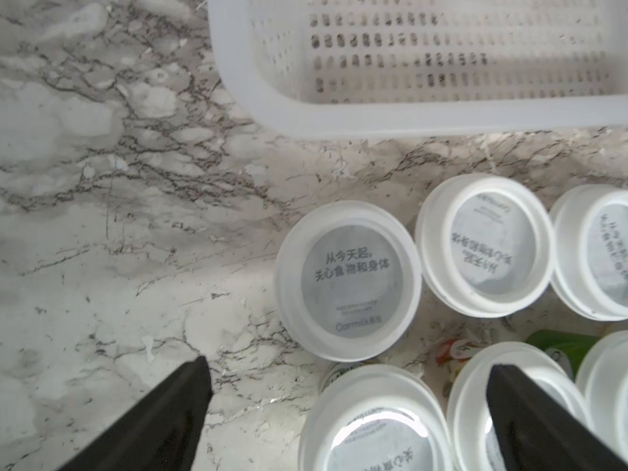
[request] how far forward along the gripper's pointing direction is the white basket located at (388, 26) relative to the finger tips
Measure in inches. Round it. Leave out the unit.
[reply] 8
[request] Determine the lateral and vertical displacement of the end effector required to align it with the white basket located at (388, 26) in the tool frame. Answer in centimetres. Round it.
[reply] 3 right, 9 up
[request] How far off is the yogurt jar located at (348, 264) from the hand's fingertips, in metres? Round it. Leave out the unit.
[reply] 0.07
